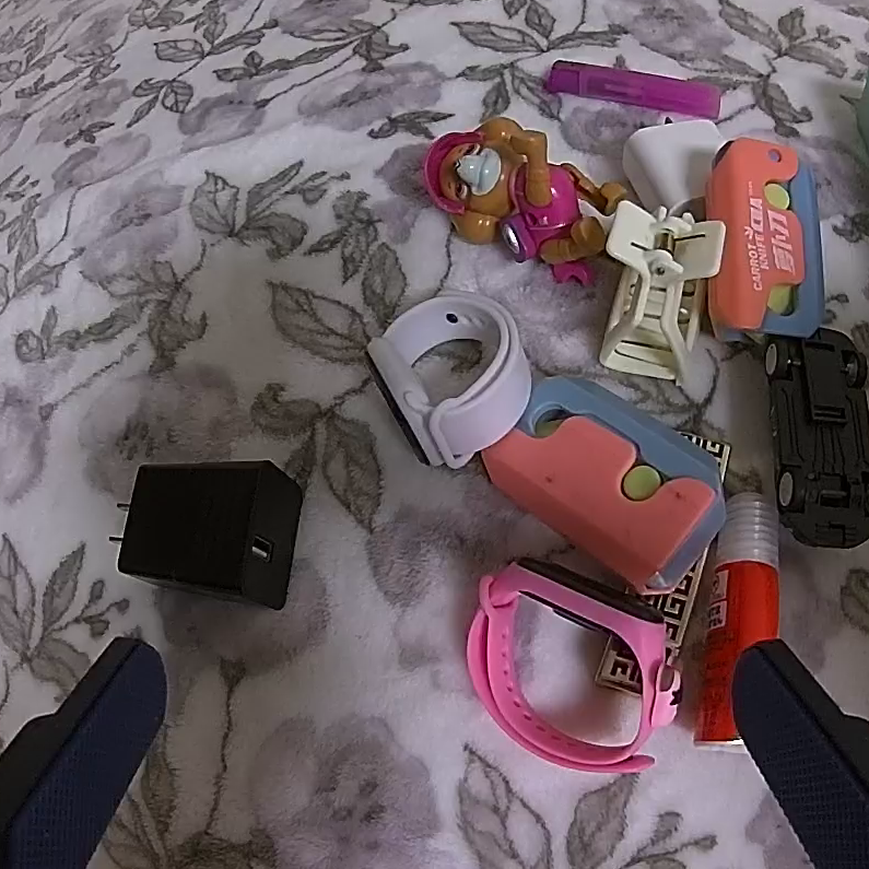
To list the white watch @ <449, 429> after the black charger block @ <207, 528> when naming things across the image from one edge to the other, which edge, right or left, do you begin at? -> left
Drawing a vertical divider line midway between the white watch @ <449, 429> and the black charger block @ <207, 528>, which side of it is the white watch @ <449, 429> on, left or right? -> right
